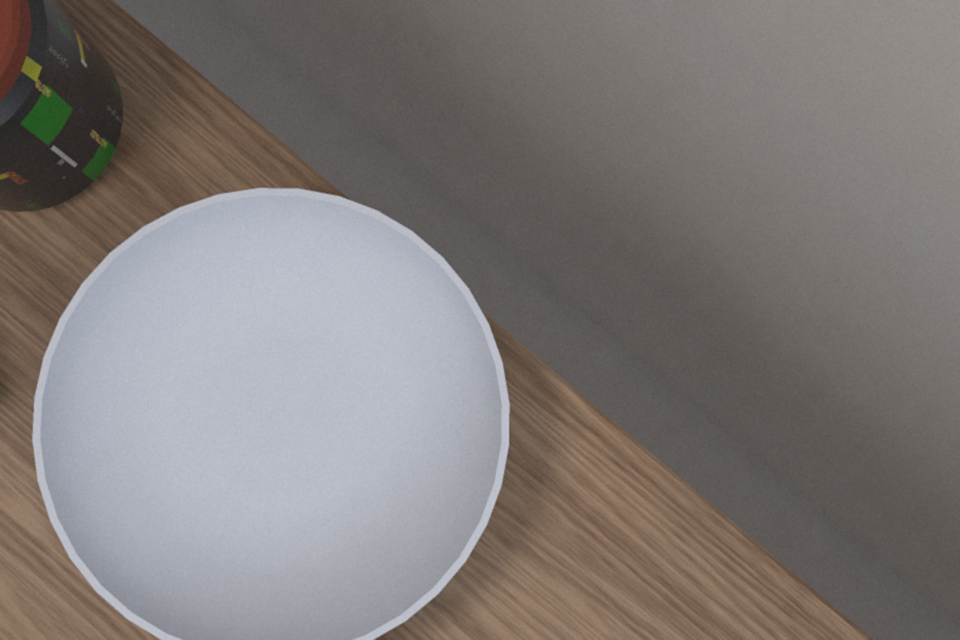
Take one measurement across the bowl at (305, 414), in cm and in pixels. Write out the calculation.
True size ≈ 18.6 cm
Endpoints: (34, 414), (508, 414)
Size in the image = 508 − 34 = 474 px
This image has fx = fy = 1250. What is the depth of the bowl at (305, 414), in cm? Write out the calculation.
Distance = focal length × true size / size in the image = 1250 × 18.6 / 474 = 49.1 cm
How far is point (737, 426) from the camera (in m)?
1.293
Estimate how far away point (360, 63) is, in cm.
112.1
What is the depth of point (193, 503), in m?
0.528
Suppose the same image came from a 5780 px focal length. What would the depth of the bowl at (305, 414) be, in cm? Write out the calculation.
Distance = focal length × true size / size in the image = 5780 × 18.6 / 474 = 226.8 cm
